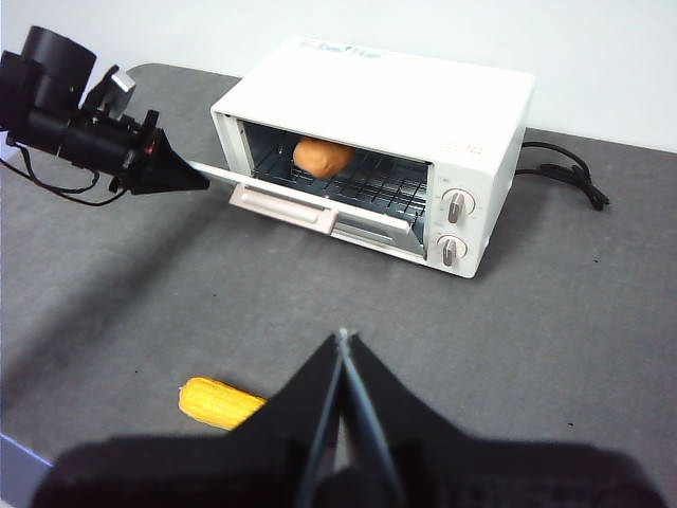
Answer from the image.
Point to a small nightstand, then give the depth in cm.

I'd need a view that shows the small nightstand, and this one doesn't.

